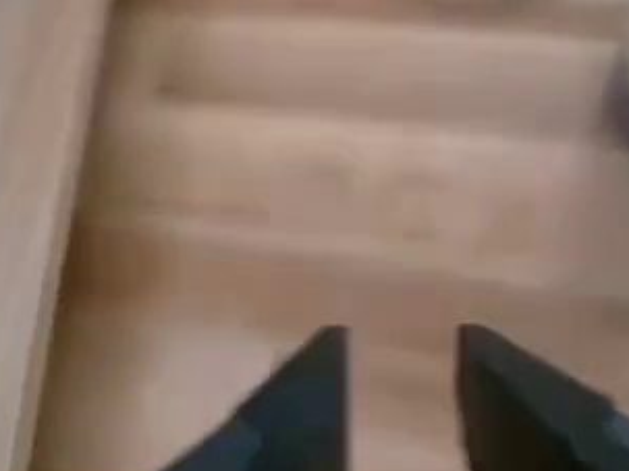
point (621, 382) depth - 244 millimetres
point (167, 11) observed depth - 311 millimetres
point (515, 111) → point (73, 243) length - 198 millimetres
